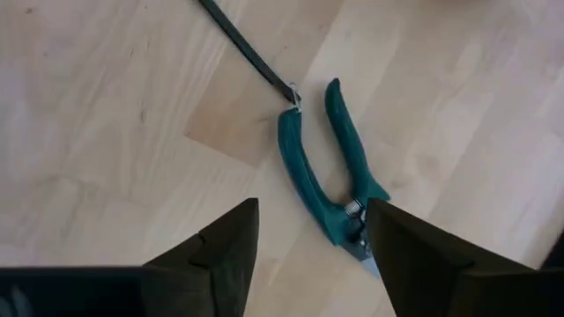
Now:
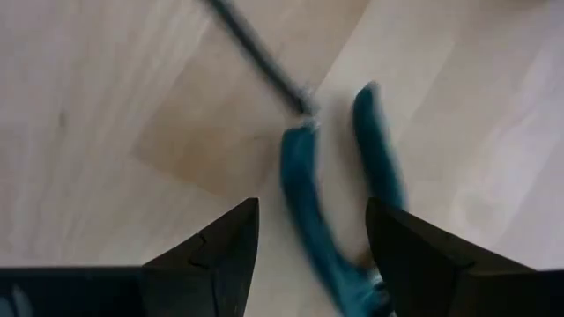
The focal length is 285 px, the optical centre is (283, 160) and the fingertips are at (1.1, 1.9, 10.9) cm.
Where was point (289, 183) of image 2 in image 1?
[285, 149]
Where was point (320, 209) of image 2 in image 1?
[308, 167]
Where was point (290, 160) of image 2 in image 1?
[284, 134]
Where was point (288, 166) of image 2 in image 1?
[283, 138]
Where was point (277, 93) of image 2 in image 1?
[272, 88]
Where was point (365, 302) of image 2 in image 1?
[342, 227]
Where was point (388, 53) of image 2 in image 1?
[350, 52]
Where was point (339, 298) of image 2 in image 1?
[324, 225]
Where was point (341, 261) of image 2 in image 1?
[326, 201]
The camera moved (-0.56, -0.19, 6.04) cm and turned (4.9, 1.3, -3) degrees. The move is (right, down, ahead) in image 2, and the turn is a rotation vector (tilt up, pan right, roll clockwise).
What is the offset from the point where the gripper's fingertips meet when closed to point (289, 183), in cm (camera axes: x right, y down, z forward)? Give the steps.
Same point in image 1: (285, 149)
Lens distortion: small, but the shift is too small to rely on once the turn is undone
Depth by eye: about 11.6 cm
Right of the camera = (x - centre x) * depth / focal length = (289 - 283) * 11.6 / 285 = 0.2 cm
Down from the camera = (y - centre y) * depth / focal length = (183 - 160) * 11.6 / 285 = 0.9 cm
From the fingertips = (right, down, depth) - fingertips = (0.2, 0.9, 11.6) - (1.1, 1.9, 10.9) = (-0.9, -1.0, 0.7) cm
Between the fingers? maybe
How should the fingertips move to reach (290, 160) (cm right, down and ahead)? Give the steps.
Same point in image 1: (284, 134)
Lens distortion: small
With the camera's turn undone = (284, 134) rotated by (-4.9, -1.3, 3) degrees = (278, 158)
Shift in x = 278 - 290 = -12 px
Pixels from centre = 278 - 283 = -5 px
Depth = (focal length * move right - pixels from centre * move ahead) / shift = (285 * (-0.56) - (-5) * 6.04) / (-12) = (-159.6 - (-30.2)) / (-12) = -129.4 / (-12) = 10.8 cm
Right of the camera = (x - centre x) * depth / focal length = (290 - 283) * 10.8 / 285 = 0.3 cm
Down from the camera = (y - centre y) * depth / focal length = (160 - 160) * 10.8 / 285 = 0.0 cm
From the fingertips = (right, down, depth) - fingertips = (0.3, 0.0, 10.8) - (1.1, 1.9, 10.9) = (-0.8, -1.9, -0.1) cm
Between the fingers? maybe
